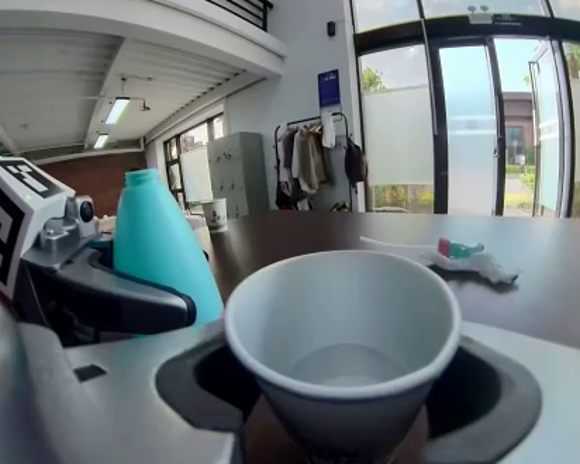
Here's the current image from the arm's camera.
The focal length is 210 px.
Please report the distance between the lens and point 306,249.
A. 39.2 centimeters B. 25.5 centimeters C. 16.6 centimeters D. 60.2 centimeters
A
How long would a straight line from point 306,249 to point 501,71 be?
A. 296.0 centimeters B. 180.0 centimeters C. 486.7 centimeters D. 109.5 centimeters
A
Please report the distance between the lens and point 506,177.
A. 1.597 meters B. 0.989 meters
A
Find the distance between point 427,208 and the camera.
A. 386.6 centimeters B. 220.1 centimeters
B
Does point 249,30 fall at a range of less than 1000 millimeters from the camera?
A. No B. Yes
A
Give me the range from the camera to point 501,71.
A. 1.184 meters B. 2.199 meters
A
